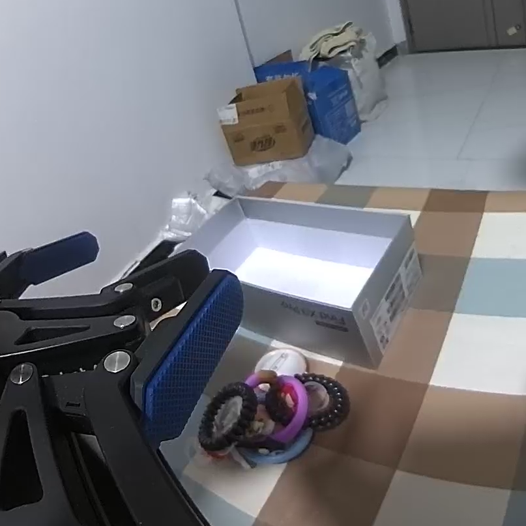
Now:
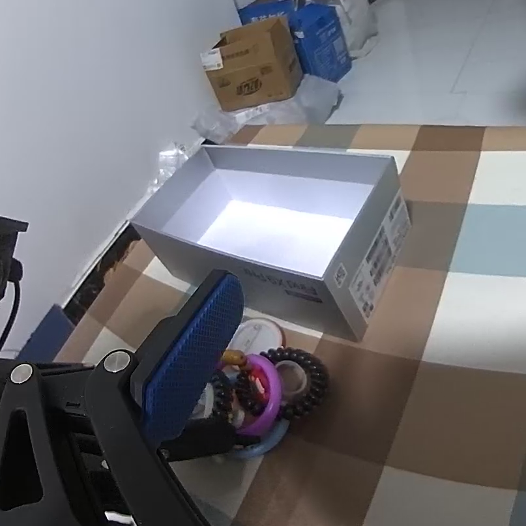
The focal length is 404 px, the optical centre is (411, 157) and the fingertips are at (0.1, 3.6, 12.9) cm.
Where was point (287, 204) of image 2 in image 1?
[311, 253]
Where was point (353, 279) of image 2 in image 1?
[374, 314]
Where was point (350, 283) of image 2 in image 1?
[372, 317]
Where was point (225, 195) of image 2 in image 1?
[252, 243]
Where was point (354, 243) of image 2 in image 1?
[377, 284]
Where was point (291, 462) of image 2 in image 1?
[312, 467]
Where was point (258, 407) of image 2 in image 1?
[286, 418]
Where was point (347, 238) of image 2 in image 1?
[370, 279]
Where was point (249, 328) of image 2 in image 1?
[277, 356]
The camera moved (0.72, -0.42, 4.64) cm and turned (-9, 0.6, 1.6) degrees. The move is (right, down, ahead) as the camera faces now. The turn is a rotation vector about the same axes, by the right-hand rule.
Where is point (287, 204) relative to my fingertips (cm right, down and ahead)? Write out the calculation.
Same point in image 1: (311, 253)
Lens distortion: small
Without the rotation = (311, 253) rotated by (9, -0.6, -1.6) degrees = (311, 191)
Disparity in x = 311 − 287 = 24 px
Pixels from centre = 311 − 411 = -100 px
Depth = (focal length × move right − pixels from centre × move ahead) / disparity = (404 × 0.72 − (-100) × 4.64) / 24 = (290.88 − (-464)) / 24 = 754.88 / 24 = 31.5 cm
Right of the camera ≈ -10.1 cm
Down from the camera ≈ 3.9 cm
From the fingertips = (right, down, depth) − fingertips = (-10.1, 3.9, 31.5) − (0.1, 3.6, 12.9) = (-10.2, 0.3, 18.6) cm
Is that point where the fingertips would close? no
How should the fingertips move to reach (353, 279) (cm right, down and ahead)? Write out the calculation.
Same point in image 1: (374, 314)
Lens distortion: too large to triangulate
Depth by eye ≈ 20.2 cm
Right of the camera ≈ -3.0 cm
Down from the camera ≈ 6.4 cm
From the fingertips = (right, down, depth) − fingertips = (-3.0, 6.4, 20.2) − (0.1, 3.6, 12.9) = (-3.1, 2.8, 7.3) cm
Is that point where the fingertips would close? no
